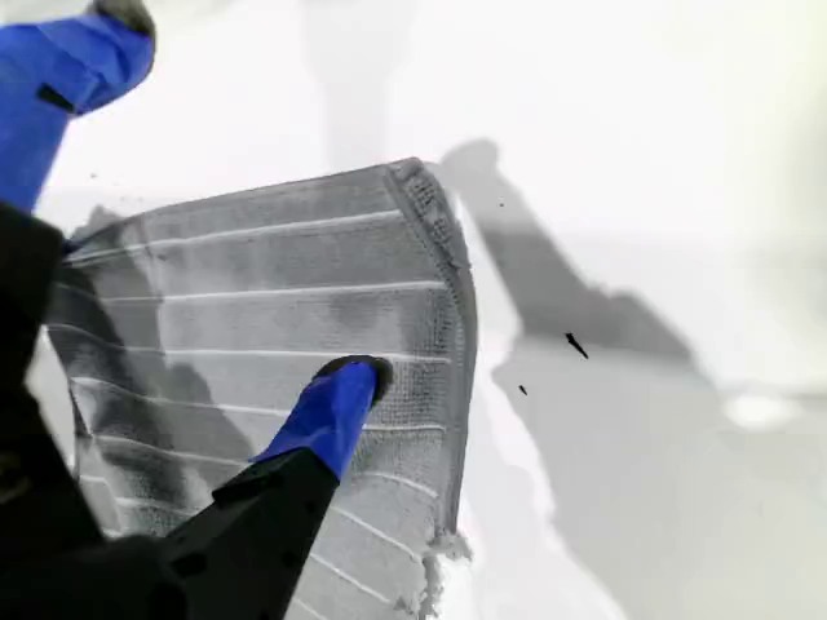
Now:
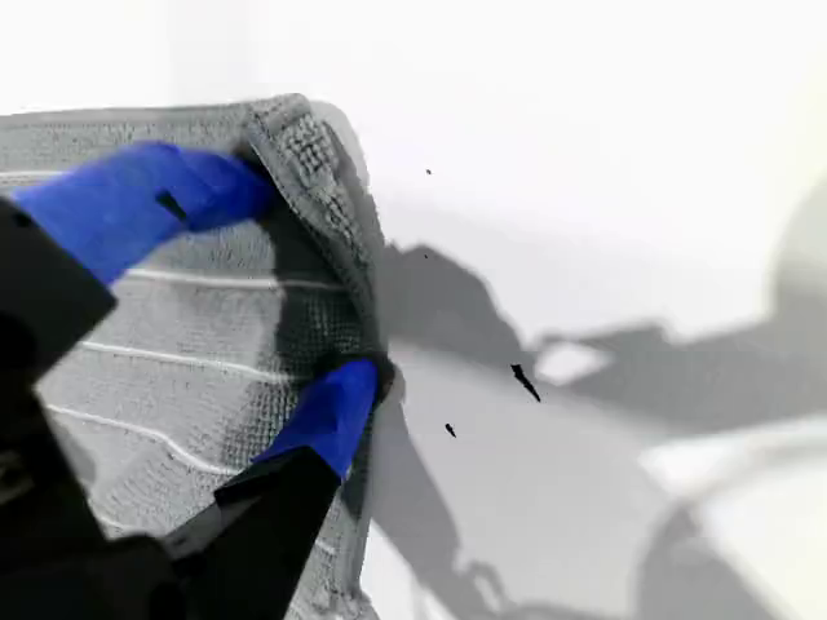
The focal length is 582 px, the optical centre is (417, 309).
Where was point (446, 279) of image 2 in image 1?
[516, 275]
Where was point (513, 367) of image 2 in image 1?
[567, 335]
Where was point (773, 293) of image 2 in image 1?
[738, 259]
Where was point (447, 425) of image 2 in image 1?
[521, 386]
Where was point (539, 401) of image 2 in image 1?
[587, 358]
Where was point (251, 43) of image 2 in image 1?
[384, 132]
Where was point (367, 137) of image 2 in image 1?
[460, 184]
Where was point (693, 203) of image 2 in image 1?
[678, 204]
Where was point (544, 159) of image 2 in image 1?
[578, 186]
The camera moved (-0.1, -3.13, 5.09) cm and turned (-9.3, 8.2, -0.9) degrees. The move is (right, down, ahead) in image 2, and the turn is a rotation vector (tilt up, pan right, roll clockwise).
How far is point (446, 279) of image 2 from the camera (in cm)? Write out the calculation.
Match in image 1: (516, 275)
Lens distortion: small
Without the rotation = (516, 275) rotated by (9.3, -8.2, 0.9) degrees = (434, 180)
Shift in y = 180 − 279 = -99 px
Pixels from centre = 180 − 309 = -129 px
Depth = (focal length × move down − pixels from centre × move ahead) ÷ shift = (582 × (-3.13) − (-129) × 5.09) ÷ (-99) = (-1821.66 − (-656.61)) ÷ (-99) = -1165.05 ÷ (-99) = 11.8 cm
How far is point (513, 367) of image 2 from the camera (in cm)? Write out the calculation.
Match in image 1: (567, 335)
Lens distortion: small
Without the rotation = (567, 335) rotated by (9.3, -8.2, 0.9) degrees = (482, 242)
Shift in y = 242 − 367 = -125 px
Pixels from centre = 242 − 309 = -67 px
Depth = (focal length × move down − pixels from centre × move ahead) ÷ shift = (582 × (-3.13) − (-67) × 5.09) ÷ (-125) = (-1821.66 − (-341.03)) ÷ (-125) = -1480.63 ÷ (-125) = 11.8 cm
